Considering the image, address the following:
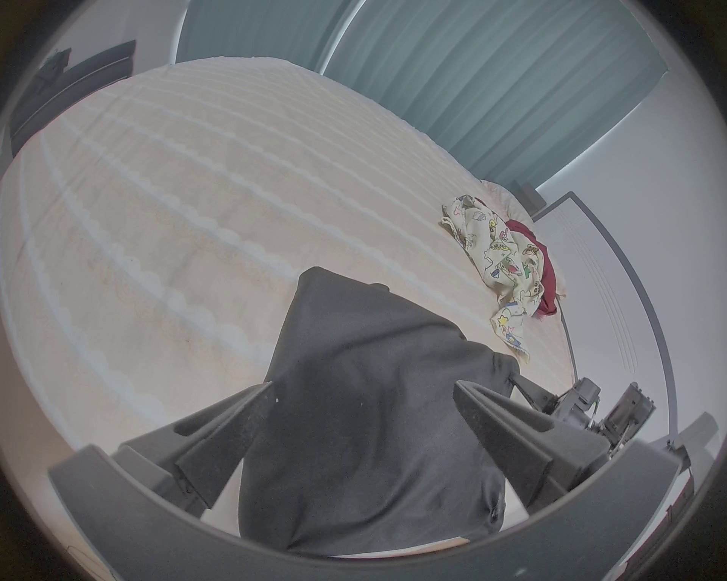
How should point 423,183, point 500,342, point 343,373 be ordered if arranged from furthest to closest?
point 423,183, point 500,342, point 343,373

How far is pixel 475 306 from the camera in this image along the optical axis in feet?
1.014

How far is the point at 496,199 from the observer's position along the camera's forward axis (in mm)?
903

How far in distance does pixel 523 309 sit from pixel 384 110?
108.1 centimetres

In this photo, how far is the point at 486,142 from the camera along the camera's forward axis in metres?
1.041

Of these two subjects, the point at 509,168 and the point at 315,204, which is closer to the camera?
the point at 315,204

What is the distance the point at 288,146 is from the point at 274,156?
4.6cm

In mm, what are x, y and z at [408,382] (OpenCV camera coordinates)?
(41, 82, 164)

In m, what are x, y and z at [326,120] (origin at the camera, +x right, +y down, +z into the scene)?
(-0.088, -0.412, 0.380)

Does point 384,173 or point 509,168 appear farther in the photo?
point 509,168

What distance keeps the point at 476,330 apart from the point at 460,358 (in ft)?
0.340

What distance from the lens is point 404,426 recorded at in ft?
0.474

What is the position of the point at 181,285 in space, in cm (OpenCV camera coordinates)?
(-14.7, -0.4, 12.4)

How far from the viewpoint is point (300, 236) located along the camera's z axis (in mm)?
203

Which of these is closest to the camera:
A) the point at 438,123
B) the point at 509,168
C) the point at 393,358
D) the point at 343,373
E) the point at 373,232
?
the point at 343,373

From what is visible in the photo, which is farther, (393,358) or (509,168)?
(509,168)

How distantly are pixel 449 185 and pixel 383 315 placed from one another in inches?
23.87

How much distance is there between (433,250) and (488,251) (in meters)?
0.144

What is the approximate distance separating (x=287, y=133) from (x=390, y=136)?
0.404 m

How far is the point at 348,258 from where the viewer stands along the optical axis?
220 millimetres

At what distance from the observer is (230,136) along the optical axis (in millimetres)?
216

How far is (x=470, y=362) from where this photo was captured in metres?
0.212

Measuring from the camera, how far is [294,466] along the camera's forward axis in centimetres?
10.1
